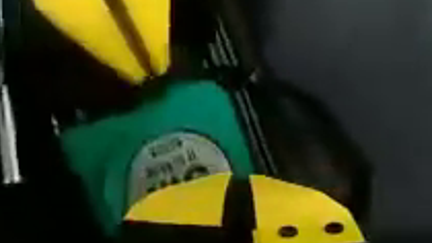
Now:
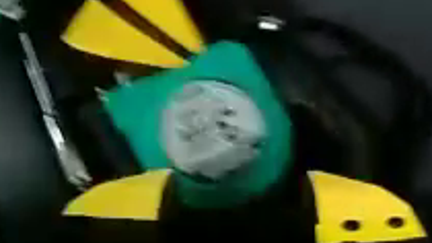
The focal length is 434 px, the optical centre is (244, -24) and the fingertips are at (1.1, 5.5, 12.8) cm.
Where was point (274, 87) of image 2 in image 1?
[249, 151]
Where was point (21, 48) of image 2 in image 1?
out of view
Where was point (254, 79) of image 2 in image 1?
[234, 140]
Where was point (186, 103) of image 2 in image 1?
[161, 156]
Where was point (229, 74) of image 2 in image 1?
[212, 129]
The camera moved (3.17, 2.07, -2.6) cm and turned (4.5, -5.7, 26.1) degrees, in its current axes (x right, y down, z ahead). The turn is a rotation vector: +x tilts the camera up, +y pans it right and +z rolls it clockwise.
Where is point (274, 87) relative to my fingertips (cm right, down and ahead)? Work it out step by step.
Match in image 1: (249, 151)
Lens distortion: large, but it mostly cancels out here
Without the rotation = (249, 151) rotated by (-4.5, 5.7, -26.1) degrees = (380, 163)
Disparity in x = 380 − 274 = 106 px
Pixels from centre = 380 − 244 = 136 px
Depth = (focal length × move right − pixels from centre × move ahead) ÷ disparity = (434 × 3.17 − 136 × (-2.6)) ÷ 106 = (1375.78 − (-353.6)) ÷ 106 = 1729.38 ÷ 106 = 16.3 cm
Right of the camera ≈ 1.2 cm
Down from the camera ≈ 4.3 cm
From the fingertips = (right, down, depth) − fingertips = (1.2, 4.3, 16.3) − (1.1, 5.5, 12.8) = (0.1, -1.2, 3.5) cm
Between the fingers? no
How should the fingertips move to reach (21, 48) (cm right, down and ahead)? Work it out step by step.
Match in image 1: out of view, so can't triangulate
Depth by eye ≈ 17.9 cm
Right of the camera ≈ -10.2 cm
Down from the camera ≈ 3.3 cm
From the fingertips = (right, down, depth) − fingertips = (-10.2, 3.3, 17.9) − (1.1, 5.5, 12.8) = (-11.3, -2.2, 5.1) cm
Between the fingers? no
